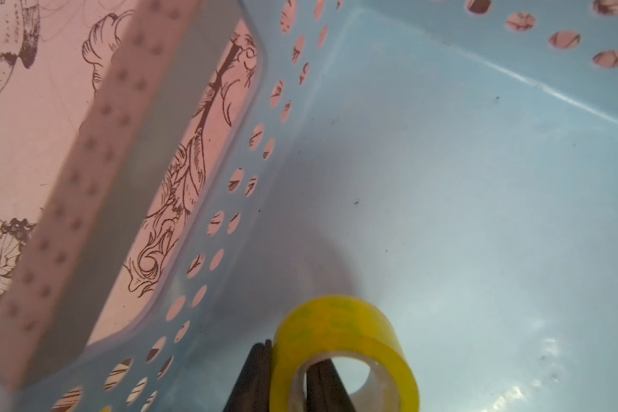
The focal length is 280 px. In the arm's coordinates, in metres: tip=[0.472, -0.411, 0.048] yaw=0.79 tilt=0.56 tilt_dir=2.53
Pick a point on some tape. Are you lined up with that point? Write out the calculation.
Tape: at (345, 337)
Going straight down, the gripper lands at: (291, 360)
Offset right in the picture ≈ 0.017 m
Offset up in the picture ≈ 0.013 m
Picture right, in the arm's axes = (cos(yaw), sin(yaw)) = (cos(0.79), sin(0.79)) = (0.704, 0.710)
Picture up, in the arm's axes = (-sin(yaw), cos(yaw)) = (-0.710, 0.704)
Move = offset right × picture right + offset up × picture up = 0.017 × (0.704, 0.710) + 0.013 × (-0.710, 0.704) = (0.003, 0.021) m
Target = tip + move = (0.472, -0.411) + (0.003, 0.021) = (0.475, -0.390) m
Length of the move = √(0.003² + 0.021²) = 0.021 m
Lined up (within 0.02 m)? 0.021 ≥ 0.02, so no
